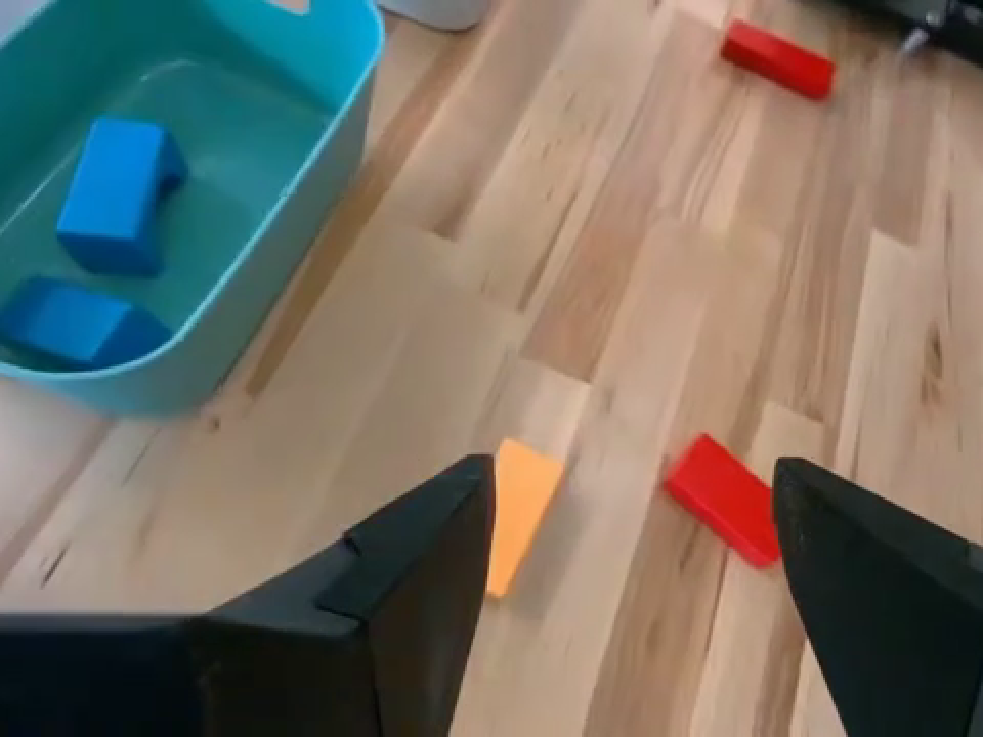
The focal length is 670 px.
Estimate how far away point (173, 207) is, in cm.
30.3
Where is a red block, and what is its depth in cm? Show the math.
Pixel: (730, 498)
Edges: (711, 530), (757, 477)
Apparent size = √((757 − 711)² + (530 − 477)²) = 70 px
Actual size ≈ 3.2 cm
Depth = focal length × actual size ÷ apparent size = 670 × 3.2 ÷ 70 = 30.6 cm
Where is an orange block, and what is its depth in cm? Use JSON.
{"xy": [519, 510], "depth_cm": 27.6}
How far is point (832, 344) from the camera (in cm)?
36.5
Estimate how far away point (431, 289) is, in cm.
32.2
